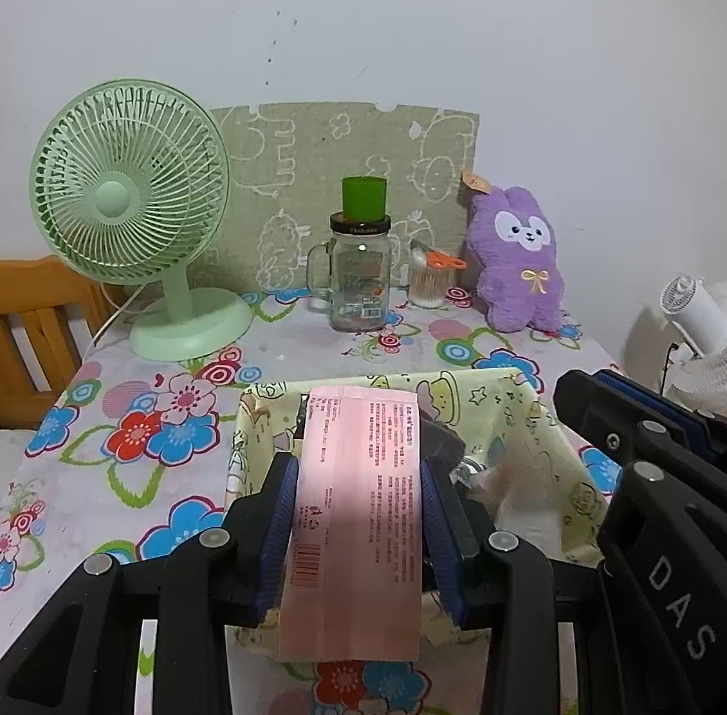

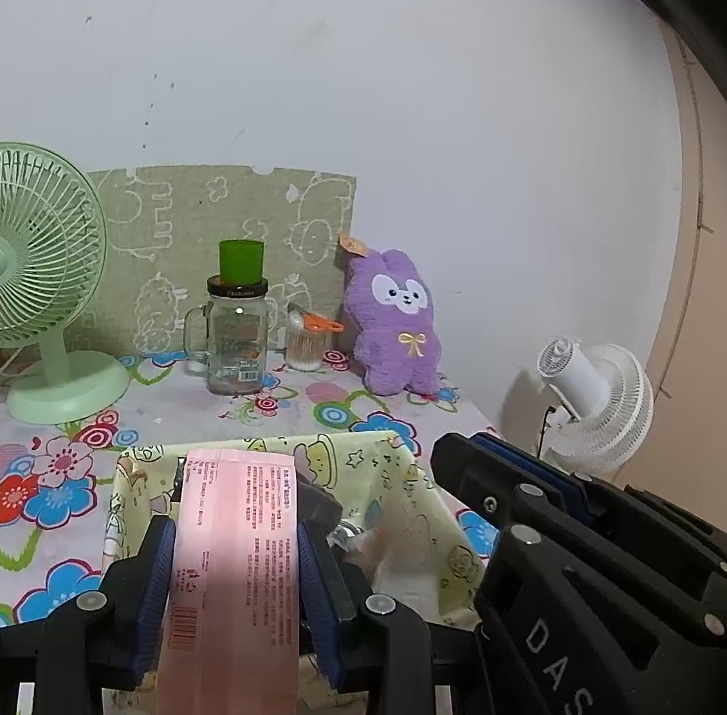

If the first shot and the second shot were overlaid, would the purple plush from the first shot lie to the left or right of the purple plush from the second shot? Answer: right
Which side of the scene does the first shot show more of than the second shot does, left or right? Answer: left
